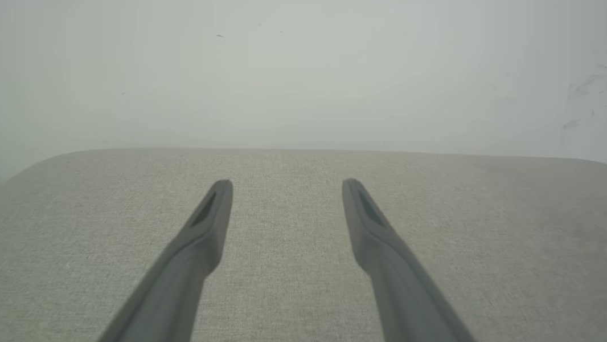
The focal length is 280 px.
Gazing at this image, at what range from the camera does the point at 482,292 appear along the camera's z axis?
0.797 feet

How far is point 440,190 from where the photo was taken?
37.4 cm

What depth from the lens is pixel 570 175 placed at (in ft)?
1.432

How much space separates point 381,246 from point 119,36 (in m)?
0.642

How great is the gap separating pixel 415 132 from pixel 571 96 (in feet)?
1.251

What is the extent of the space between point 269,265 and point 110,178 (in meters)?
0.269

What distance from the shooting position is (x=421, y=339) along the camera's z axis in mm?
55

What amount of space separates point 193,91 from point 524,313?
2.006ft

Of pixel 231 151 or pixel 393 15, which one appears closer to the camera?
pixel 231 151

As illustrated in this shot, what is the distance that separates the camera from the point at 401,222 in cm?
31.2

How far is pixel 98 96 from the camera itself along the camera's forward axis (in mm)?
570

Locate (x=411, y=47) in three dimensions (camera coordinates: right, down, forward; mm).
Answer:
(218, -252, 565)

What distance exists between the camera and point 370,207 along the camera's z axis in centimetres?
8.8

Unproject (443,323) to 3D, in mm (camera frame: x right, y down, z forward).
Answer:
(28, 30, 56)

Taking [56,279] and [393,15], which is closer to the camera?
[56,279]

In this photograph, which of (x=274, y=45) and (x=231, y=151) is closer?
(x=231, y=151)

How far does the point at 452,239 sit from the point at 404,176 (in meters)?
0.126

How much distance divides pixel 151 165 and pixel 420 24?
55.1 cm

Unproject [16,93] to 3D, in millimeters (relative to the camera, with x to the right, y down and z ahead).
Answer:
(-616, -165, 556)

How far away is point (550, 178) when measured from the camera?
0.422 meters

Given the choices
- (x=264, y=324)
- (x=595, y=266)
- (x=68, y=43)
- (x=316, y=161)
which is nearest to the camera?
(x=264, y=324)

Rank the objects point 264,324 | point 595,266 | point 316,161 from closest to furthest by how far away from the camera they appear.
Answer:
point 264,324 < point 595,266 < point 316,161

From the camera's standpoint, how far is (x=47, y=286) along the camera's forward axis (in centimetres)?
21.9
